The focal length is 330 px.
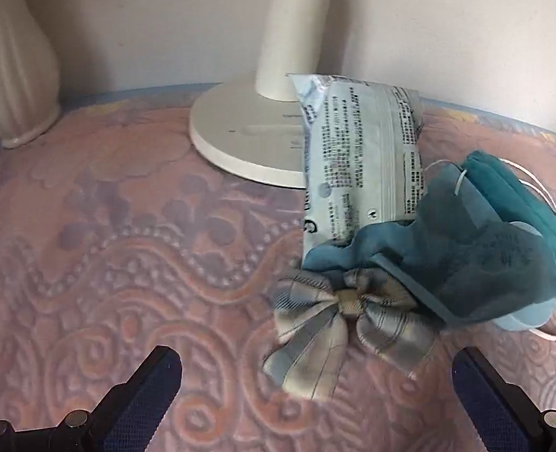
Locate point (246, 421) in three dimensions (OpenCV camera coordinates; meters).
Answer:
(-0.015, 0.081, 0.121)

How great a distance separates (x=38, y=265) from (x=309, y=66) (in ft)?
0.774

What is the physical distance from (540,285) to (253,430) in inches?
6.72

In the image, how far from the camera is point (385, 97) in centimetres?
17.0

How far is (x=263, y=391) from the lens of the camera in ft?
0.427

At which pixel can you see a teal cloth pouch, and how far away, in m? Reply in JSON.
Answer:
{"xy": [463, 256], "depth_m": 0.163}

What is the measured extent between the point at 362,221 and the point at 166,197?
0.115 metres

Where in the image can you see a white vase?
(12, 79)

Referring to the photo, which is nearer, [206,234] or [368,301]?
[368,301]

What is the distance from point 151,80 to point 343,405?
1.088ft

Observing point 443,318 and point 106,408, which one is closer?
point 106,408

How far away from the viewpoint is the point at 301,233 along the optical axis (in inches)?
7.31

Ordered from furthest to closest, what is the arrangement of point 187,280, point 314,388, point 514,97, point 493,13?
point 514,97, point 493,13, point 187,280, point 314,388

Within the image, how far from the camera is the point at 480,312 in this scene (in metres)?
0.129

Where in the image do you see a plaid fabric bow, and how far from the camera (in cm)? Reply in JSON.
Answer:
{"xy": [340, 326], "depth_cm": 13.3}

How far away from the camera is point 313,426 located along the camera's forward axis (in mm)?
122

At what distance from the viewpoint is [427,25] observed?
0.901ft

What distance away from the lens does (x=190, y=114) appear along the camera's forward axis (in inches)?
8.88

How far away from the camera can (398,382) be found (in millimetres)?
136

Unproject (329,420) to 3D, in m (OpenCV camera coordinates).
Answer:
(0.021, 0.084, 0.124)
